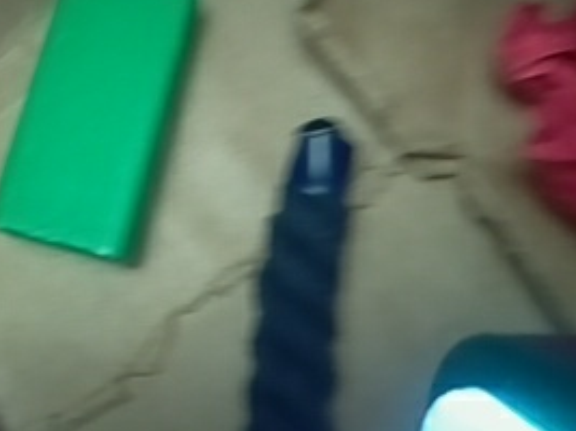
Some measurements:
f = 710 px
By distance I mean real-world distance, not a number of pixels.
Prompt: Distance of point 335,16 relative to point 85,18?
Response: About 5.4 cm apart.

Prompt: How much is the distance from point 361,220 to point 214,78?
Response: That's roughly 4.4 cm.

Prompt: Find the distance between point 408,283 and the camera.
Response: I'd estimate 15.4 cm.

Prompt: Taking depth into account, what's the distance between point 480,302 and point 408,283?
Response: It's about 1.5 cm.

